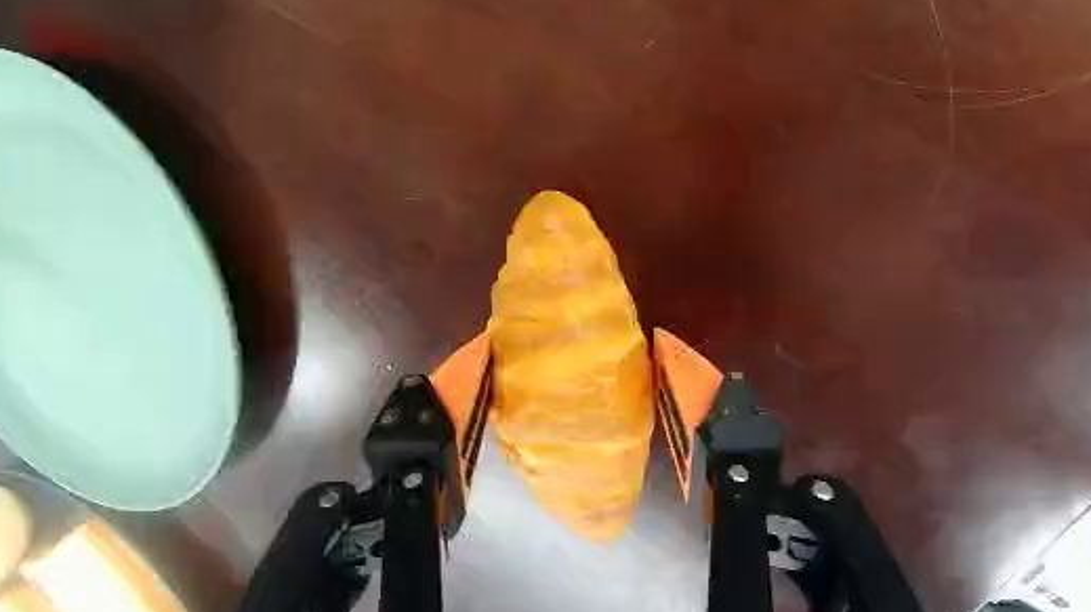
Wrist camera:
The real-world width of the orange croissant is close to 2.1 in.
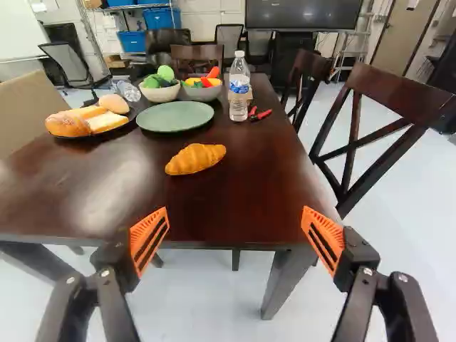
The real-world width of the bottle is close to 2.2 in.
